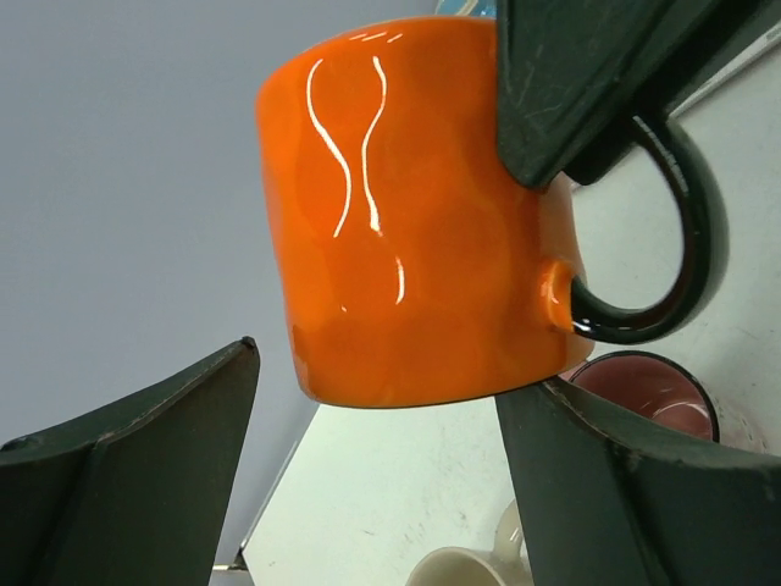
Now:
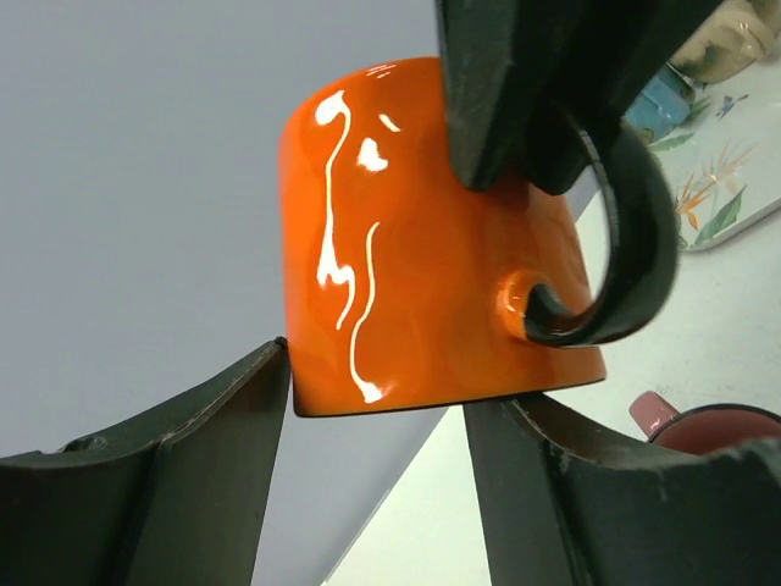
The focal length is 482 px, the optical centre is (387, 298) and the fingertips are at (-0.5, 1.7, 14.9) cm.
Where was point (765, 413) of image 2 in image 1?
[667, 361]
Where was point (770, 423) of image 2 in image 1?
[677, 373]
